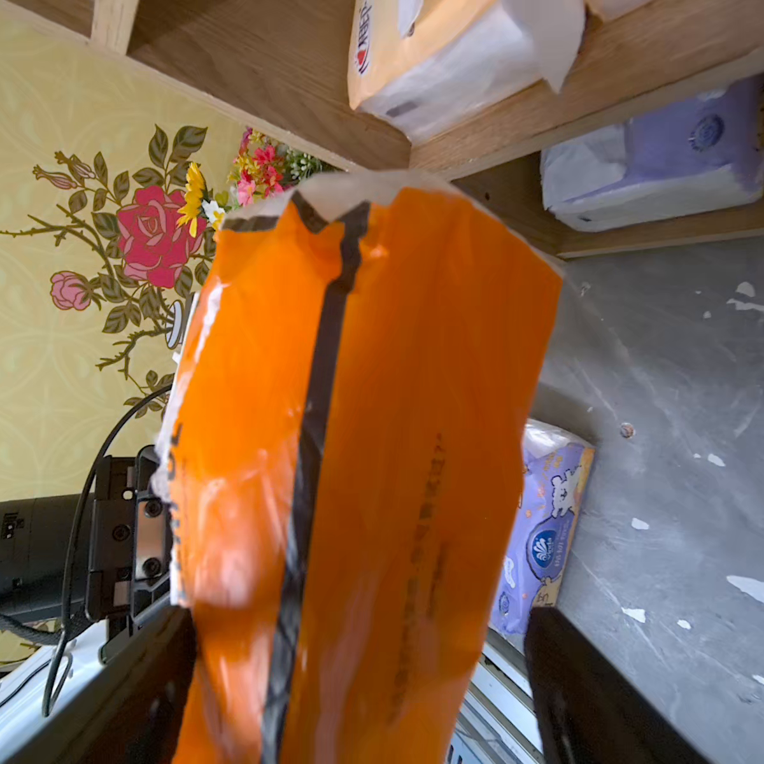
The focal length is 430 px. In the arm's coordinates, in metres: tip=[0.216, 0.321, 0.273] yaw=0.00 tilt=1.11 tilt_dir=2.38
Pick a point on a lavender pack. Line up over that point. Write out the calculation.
Lavender pack: at (654, 165)
Where the gripper would land: (354, 629)
Offset right in the image ≈ 0.010 m
Offset up in the image ≈ 0.184 m
Image right, in the arm's axes = (cos(yaw), sin(yaw)) = (cos(0.00), sin(0.00)) = (1.000, 0.000)
Image up, in the arm's axes = (-sin(yaw), cos(yaw)) = (0.000, 1.000)
Move = offset right · image right + offset up · image up = 0.010 · (1.000, 0.000) + 0.184 · (0.000, 1.000) = (0.010, 0.184) m
Target = tip + move = (0.216, 0.321) + (0.010, 0.184) = (0.226, 0.505) m
Distance to move = √(0.010² + 0.184²) = 0.184 m
Lined up already (within 0.02 m)? 0.184 ≥ 0.02, so no
